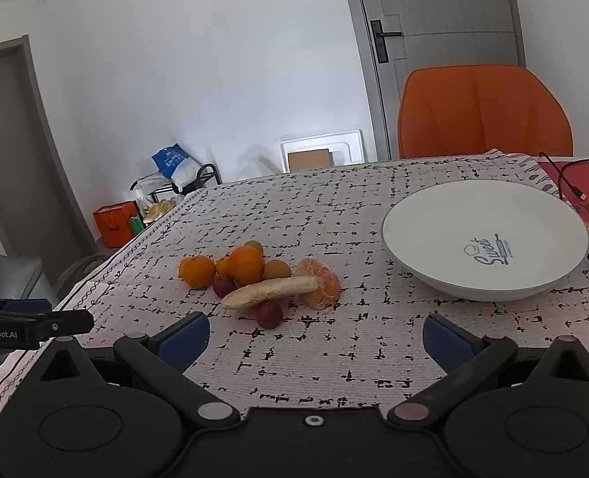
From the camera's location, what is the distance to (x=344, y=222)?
0.410 metres

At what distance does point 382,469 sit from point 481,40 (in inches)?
73.13

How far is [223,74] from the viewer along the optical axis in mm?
1754

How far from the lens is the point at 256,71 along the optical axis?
170.2 centimetres

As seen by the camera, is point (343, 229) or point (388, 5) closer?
point (343, 229)

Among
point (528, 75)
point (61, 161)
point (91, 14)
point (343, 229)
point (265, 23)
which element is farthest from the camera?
point (61, 161)

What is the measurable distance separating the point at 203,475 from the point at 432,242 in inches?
12.69

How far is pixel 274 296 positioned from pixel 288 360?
0.061 metres

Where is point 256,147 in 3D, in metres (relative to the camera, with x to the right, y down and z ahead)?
(-0.233, -0.548, 1.946)

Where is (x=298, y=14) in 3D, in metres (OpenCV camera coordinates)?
(0.005, -1.181, 1.474)

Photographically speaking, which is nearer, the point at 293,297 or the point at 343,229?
the point at 293,297

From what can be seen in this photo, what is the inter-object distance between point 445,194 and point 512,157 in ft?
0.844

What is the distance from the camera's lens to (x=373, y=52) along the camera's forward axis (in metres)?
1.479

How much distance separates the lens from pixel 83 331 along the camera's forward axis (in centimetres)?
21.8

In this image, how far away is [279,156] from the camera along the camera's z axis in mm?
1934

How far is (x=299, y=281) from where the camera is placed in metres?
0.285

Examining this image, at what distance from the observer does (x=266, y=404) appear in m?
0.212

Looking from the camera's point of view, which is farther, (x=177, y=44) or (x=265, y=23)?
(x=177, y=44)

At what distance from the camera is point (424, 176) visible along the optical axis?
0.473m

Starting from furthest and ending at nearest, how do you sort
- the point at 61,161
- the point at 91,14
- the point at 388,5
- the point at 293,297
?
the point at 61,161
the point at 91,14
the point at 388,5
the point at 293,297

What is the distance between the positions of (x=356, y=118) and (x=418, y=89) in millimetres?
1030

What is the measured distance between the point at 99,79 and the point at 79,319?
8.014 ft

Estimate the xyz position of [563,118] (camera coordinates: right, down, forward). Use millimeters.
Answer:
(660, -299, 586)
